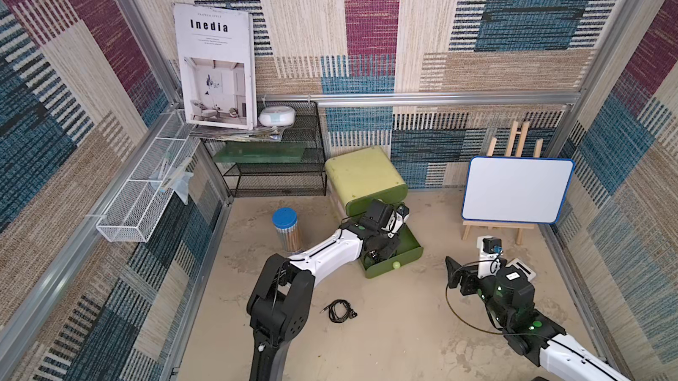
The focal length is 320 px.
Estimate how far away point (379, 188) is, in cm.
92.8
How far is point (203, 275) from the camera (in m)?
1.071
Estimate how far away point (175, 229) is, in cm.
95.4
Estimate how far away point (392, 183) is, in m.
0.945
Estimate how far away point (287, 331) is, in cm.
52.8
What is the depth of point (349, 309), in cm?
91.7
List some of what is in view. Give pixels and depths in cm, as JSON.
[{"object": "blue framed whiteboard", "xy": [497, 189], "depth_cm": 98.0}, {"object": "Inedia magazine", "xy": [215, 99], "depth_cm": 82.3}, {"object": "white oval device", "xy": [273, 115], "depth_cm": 88.2}, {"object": "white wire basket", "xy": [133, 212], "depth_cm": 72.0}, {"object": "black wire shelf rack", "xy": [286, 166], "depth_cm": 117.1}]
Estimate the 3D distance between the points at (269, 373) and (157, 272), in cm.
49.2
